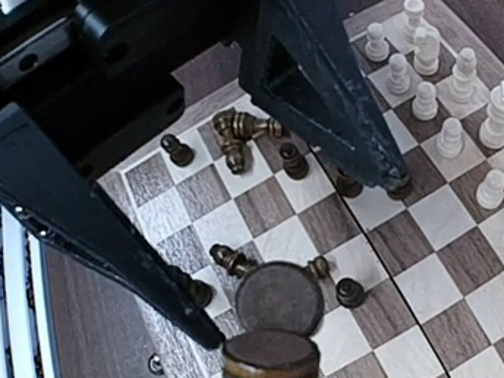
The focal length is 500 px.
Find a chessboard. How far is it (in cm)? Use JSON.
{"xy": [453, 361], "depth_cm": 24.4}
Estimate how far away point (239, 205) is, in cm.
30.8
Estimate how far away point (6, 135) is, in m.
0.10
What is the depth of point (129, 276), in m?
0.11
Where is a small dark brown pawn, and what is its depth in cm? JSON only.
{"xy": [295, 163], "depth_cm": 29.4}
